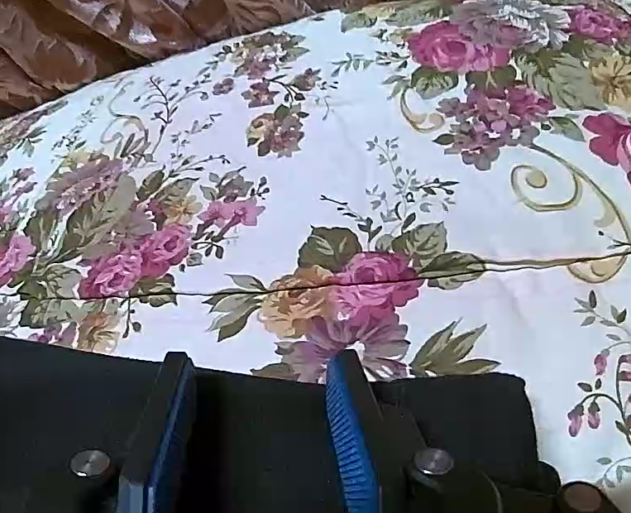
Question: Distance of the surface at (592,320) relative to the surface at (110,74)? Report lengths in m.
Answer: ~0.474 m

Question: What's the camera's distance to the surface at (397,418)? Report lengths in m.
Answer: ~0.096 m

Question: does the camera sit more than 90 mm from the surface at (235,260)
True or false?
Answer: true

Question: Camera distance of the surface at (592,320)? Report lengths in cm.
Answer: ~15.1 cm

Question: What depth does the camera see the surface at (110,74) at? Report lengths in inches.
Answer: ~18.1 in

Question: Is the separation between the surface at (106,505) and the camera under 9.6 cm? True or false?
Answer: true

